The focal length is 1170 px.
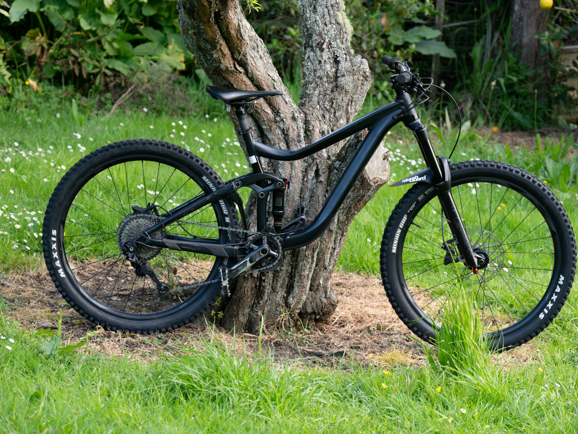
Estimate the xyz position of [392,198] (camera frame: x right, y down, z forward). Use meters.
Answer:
(0.85, -0.15, 9.64)

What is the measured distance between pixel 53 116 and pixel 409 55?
4.59m

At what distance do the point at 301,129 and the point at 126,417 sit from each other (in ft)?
7.32

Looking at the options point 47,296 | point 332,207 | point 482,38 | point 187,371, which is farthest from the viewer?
point 482,38

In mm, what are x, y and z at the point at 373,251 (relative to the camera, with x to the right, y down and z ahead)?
(589, 242, 8197)

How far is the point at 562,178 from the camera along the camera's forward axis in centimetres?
1019

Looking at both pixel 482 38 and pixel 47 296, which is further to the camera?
pixel 482 38

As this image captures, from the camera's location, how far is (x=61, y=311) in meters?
6.19

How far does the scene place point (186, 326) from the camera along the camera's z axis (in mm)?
6311

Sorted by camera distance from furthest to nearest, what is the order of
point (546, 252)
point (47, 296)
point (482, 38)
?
point (482, 38), point (546, 252), point (47, 296)

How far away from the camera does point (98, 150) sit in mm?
5833

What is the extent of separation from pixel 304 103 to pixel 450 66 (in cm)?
1087

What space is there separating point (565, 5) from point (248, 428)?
11.6 meters

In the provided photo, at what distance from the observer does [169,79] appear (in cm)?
1355

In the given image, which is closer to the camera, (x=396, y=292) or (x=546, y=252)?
(x=396, y=292)

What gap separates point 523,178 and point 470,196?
14.2ft

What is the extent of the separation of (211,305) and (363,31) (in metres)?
8.24

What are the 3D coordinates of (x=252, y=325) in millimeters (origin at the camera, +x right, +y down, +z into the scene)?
(-198, 585, 6339)

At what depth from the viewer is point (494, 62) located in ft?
49.0

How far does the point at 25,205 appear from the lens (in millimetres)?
8244

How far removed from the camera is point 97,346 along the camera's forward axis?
557 centimetres

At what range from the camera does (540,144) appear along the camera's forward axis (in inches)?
460
